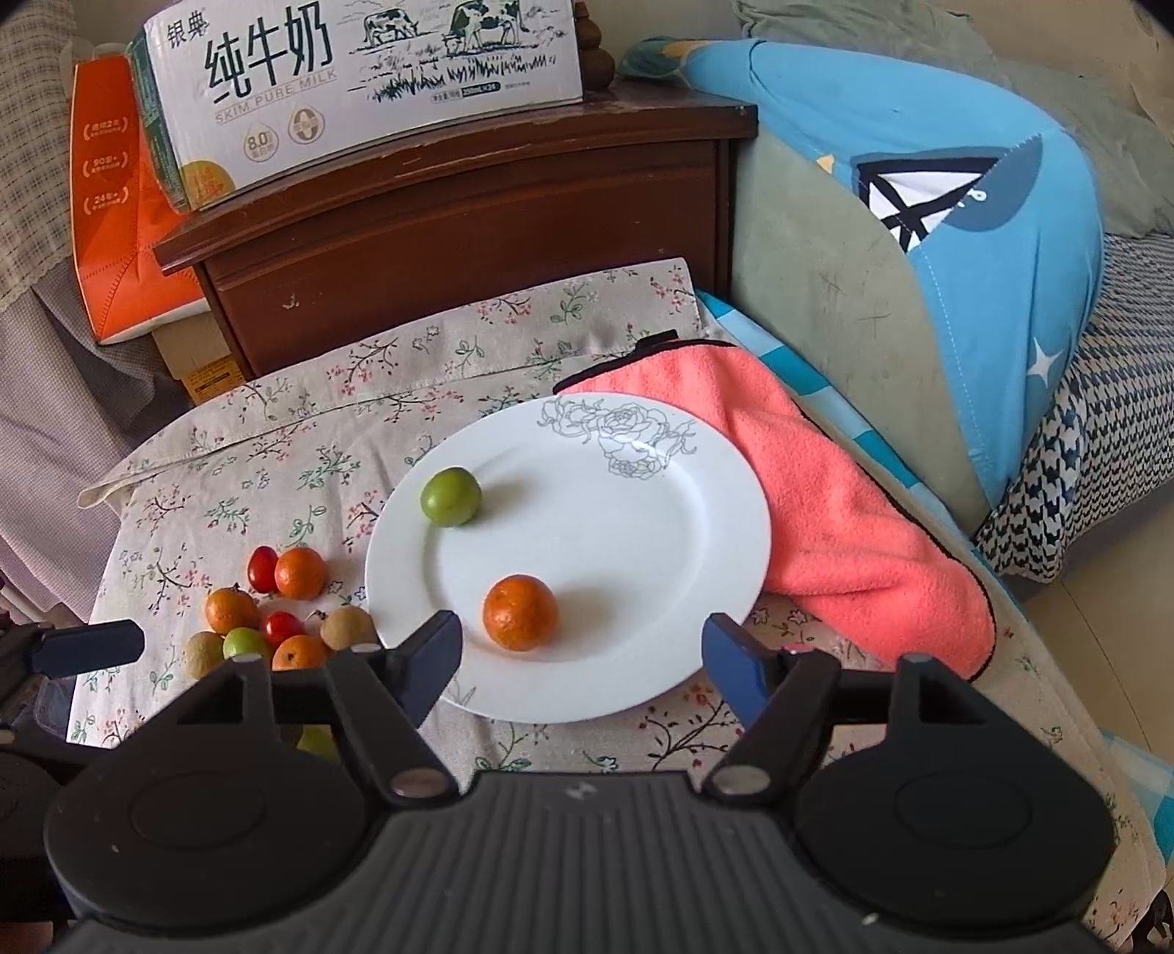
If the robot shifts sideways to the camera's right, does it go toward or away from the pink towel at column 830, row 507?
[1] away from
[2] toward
[2] toward
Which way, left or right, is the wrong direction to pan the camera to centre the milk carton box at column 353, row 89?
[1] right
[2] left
[1] right
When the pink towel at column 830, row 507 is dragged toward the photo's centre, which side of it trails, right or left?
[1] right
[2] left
[1] right
